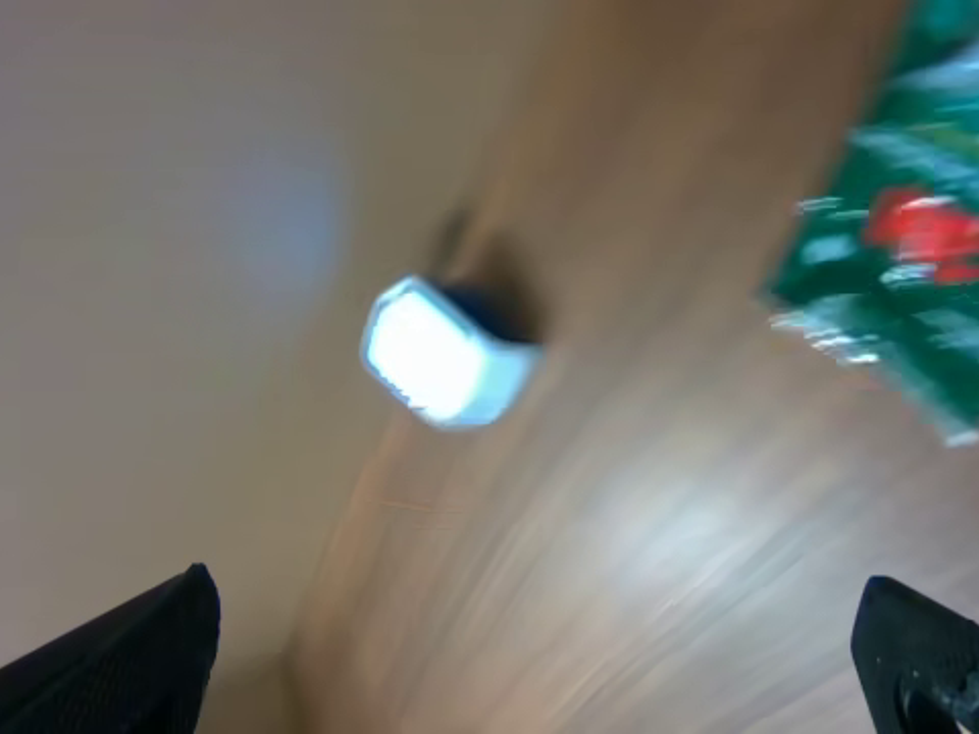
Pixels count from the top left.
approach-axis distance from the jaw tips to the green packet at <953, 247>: 24 centimetres.
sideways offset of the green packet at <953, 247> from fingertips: Right 20 centimetres.
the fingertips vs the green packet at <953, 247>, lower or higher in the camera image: Lower.
